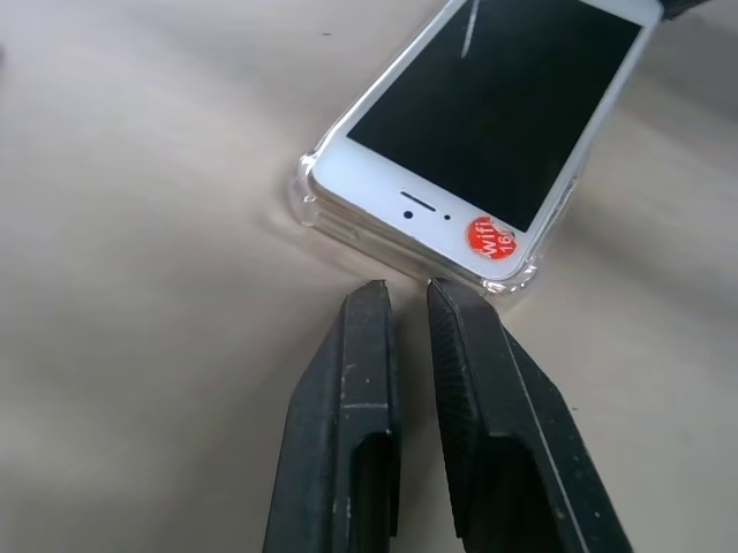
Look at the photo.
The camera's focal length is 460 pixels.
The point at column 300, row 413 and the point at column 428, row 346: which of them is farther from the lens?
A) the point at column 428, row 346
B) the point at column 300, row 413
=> A) the point at column 428, row 346
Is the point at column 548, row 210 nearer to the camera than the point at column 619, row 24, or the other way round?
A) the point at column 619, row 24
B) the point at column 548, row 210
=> B) the point at column 548, row 210
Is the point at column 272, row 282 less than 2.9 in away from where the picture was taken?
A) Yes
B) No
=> B) No
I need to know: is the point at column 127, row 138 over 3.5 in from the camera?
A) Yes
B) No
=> A) Yes
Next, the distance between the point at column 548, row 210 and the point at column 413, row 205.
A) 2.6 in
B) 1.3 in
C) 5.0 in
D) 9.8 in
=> B) 1.3 in
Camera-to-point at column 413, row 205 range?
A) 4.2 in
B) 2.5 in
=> A) 4.2 in
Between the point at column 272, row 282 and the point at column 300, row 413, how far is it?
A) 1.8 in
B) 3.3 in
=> A) 1.8 in
